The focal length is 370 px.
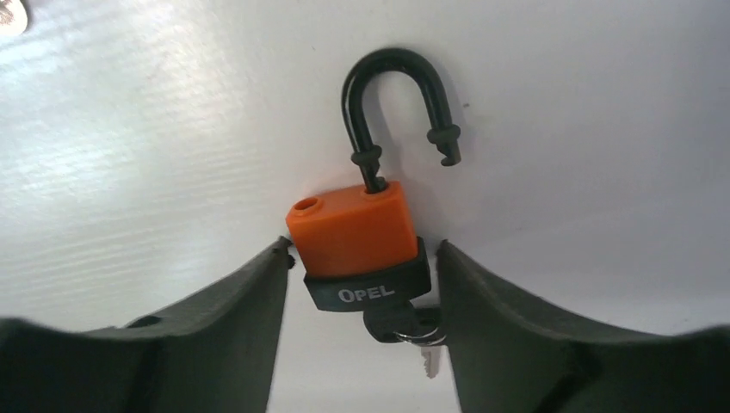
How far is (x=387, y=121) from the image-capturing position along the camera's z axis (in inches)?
4.87

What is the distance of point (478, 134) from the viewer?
0.124 m

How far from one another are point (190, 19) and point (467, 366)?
131 mm

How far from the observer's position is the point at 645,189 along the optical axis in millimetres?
131

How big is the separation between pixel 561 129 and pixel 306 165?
0.088m

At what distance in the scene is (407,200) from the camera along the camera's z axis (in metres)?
0.140

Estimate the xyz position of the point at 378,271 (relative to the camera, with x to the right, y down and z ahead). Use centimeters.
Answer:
(0.4, 2.3, 13.3)

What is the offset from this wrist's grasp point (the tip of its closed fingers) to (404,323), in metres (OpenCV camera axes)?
(0.016, 0.031, 0.002)

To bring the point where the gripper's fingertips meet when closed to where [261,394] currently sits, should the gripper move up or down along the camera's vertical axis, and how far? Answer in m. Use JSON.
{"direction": "down", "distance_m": 0.038}

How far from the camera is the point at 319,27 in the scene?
0.110 metres

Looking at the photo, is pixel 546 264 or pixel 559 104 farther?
pixel 546 264

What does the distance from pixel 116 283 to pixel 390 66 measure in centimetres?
16.4

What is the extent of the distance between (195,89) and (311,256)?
6.9 centimetres

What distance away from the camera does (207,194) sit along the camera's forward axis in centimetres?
14.5

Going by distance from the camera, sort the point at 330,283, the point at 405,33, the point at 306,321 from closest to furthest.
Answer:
the point at 405,33
the point at 330,283
the point at 306,321

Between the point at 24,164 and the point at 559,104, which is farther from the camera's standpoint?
the point at 24,164

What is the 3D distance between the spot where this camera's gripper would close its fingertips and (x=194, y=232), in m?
0.072

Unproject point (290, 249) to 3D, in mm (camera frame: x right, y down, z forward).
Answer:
(-32, 18, 155)

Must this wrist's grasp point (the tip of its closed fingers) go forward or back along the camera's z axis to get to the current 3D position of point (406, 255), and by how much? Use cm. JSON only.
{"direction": "back", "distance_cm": 1.8}

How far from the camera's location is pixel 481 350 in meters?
0.093

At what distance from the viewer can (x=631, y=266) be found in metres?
0.150

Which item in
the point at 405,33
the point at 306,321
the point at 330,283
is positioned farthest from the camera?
the point at 306,321

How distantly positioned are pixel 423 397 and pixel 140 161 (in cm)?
18.7

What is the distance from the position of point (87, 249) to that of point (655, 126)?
0.752 ft

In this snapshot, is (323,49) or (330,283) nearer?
(323,49)

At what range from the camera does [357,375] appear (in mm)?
204

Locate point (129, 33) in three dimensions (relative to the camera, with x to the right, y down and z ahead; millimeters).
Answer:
(-74, -54, 114)
